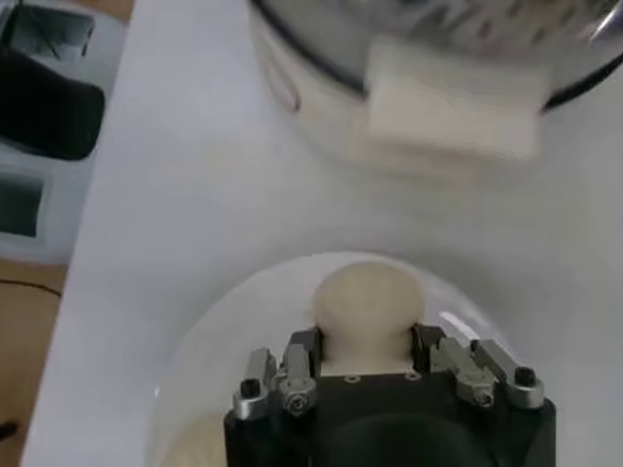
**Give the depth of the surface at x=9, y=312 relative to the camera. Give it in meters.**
1.037 m

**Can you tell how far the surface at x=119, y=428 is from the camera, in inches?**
13.4 in

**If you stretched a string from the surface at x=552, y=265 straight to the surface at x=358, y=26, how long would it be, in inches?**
11.8 in

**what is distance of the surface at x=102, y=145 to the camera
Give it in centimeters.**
37.7 cm

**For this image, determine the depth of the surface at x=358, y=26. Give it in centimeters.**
19.3 cm

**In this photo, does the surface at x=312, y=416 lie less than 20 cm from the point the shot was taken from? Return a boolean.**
true

